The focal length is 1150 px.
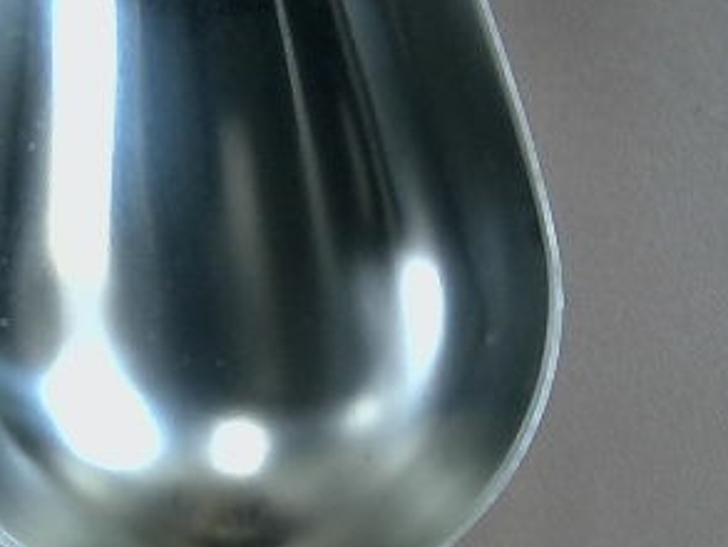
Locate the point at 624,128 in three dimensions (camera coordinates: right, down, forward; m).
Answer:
(0.046, -0.026, 0.214)

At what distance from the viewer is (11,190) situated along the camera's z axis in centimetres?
18.3

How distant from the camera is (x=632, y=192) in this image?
0.700 feet

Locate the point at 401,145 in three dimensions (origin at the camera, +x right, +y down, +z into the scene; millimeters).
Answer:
(6, -20, 187)

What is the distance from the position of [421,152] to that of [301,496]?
0.057 m

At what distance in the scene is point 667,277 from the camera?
0.213 m

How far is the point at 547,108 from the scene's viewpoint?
0.213m

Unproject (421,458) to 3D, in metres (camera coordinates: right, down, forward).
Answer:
(0.009, 0.028, 0.175)

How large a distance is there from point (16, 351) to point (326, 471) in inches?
2.06

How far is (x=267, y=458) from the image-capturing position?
0.180 m

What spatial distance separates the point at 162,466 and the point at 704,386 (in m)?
0.099

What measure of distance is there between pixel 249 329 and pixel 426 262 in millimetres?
30

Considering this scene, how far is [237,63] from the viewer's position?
0.637 ft

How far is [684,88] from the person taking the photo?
21.5 cm

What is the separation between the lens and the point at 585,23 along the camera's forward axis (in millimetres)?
214

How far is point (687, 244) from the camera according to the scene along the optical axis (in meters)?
0.214

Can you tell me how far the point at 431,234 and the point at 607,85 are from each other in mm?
52

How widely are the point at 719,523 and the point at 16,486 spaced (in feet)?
0.411
